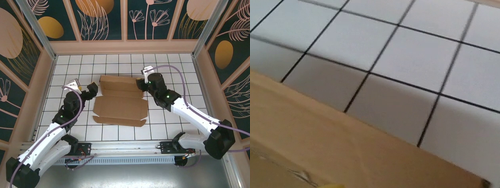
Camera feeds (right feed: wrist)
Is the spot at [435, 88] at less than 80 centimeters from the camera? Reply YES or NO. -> YES.
